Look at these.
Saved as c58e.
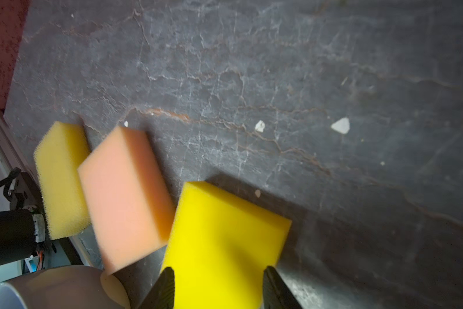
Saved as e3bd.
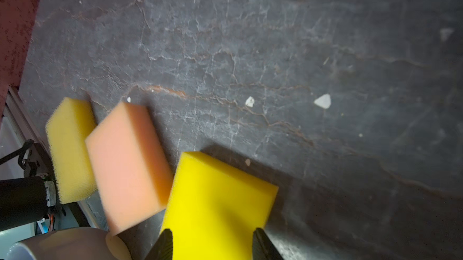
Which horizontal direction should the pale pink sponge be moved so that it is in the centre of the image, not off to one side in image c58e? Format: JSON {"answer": "right"}
